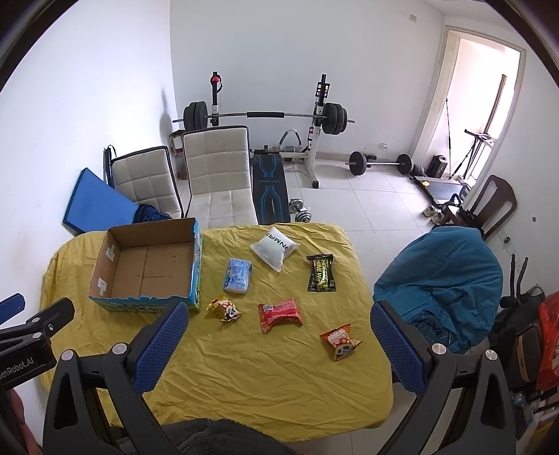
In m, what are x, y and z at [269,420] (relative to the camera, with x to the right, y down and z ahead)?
(-0.022, 0.427, 0.342)

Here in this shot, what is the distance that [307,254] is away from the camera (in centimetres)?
65.9

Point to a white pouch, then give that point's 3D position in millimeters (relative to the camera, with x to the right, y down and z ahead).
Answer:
(274, 247), at (-14, 58, 625)

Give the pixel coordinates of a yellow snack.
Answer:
[223,309]

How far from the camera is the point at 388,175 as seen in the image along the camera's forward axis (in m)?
2.443

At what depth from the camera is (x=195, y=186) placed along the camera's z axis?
124.8 centimetres

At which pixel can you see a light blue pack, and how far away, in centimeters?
(239, 275), 56.8 centimeters

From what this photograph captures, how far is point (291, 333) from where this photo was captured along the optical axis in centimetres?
49.8

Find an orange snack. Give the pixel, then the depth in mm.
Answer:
(339, 342), 443 mm

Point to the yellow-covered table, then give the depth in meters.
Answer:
[266, 366], 0.436 meters

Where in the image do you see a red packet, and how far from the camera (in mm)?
(279,314), 504 mm

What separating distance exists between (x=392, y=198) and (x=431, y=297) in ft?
5.294

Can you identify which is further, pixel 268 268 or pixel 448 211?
pixel 448 211

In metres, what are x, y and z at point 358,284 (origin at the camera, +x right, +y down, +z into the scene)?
(0.231, 0.164, 0.591)

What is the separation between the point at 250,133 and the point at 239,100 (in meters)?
0.381

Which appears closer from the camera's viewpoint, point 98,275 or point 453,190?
point 98,275

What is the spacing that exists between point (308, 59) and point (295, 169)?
1.208m

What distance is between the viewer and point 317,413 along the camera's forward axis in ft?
1.169

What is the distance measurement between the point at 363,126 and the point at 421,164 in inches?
43.94

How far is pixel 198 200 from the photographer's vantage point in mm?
1255

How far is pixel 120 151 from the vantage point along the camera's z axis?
0.998 meters

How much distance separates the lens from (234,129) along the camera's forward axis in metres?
1.091

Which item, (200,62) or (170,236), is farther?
(200,62)
